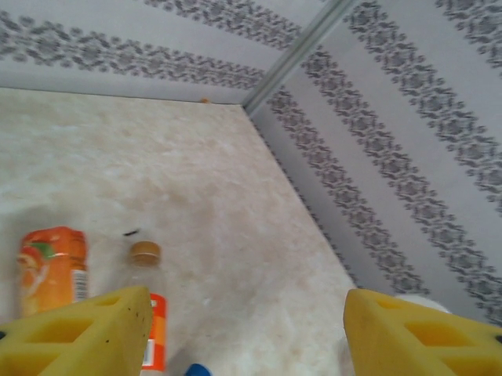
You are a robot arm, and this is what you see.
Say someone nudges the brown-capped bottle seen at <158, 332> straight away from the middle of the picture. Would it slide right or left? left
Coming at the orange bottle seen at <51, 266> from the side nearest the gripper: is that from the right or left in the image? right
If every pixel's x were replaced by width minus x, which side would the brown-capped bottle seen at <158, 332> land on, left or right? right
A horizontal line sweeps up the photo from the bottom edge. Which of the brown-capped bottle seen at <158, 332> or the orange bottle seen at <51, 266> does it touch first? the brown-capped bottle
